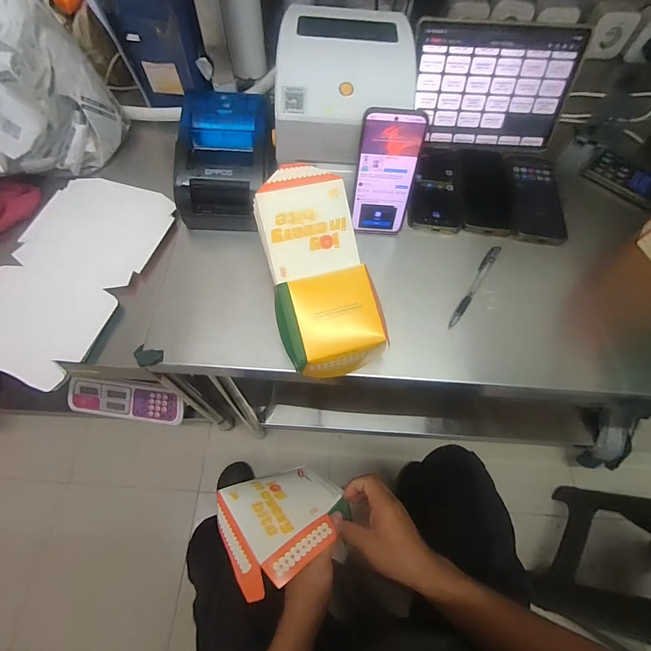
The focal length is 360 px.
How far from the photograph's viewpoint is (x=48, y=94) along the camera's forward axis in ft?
1.665

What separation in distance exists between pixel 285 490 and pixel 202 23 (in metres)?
0.705

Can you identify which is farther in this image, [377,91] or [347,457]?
[347,457]

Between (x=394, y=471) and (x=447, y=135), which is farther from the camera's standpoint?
(x=394, y=471)

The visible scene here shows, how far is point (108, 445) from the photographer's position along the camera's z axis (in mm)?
1210

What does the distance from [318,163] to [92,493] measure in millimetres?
1272

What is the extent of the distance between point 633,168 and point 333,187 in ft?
1.837

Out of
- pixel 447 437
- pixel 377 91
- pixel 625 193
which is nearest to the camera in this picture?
pixel 377 91

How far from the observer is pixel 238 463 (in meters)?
1.092

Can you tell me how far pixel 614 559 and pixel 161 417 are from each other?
132.9 cm

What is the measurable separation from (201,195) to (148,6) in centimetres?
29.0

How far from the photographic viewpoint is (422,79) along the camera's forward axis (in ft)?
1.806

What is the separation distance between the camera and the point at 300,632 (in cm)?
41.0

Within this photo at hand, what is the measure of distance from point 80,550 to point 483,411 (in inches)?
51.74

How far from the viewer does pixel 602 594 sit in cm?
78.0

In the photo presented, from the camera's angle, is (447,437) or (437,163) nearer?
(437,163)

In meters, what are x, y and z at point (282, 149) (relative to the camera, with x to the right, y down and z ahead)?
(-0.057, -0.229, 0.466)

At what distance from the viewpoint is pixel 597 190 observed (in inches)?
23.66

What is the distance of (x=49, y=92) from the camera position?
50.6cm

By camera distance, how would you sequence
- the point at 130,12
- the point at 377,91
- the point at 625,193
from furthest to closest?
the point at 625,193 > the point at 130,12 > the point at 377,91

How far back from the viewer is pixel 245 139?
1.608ft

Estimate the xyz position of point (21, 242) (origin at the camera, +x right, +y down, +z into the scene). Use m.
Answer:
(-0.437, -0.120, 0.514)

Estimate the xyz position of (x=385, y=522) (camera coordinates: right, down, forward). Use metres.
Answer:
(0.075, 0.247, 0.447)
